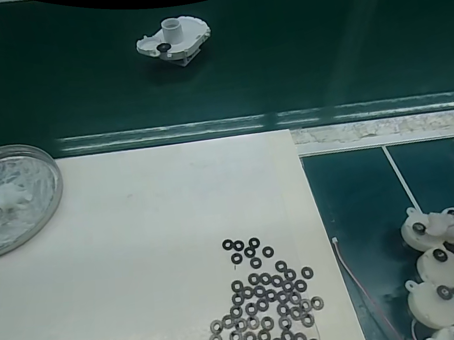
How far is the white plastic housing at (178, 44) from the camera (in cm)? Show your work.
Opposite edges: (137, 41), (205, 41)
True size ≈ 9.8 cm
Size in pixels = 205 − 137 = 68 px
Focal length ≈ 310 px
Distance = focal length × true size / size in pixels = 310 × 9.8 / 68 = 44.7 cm
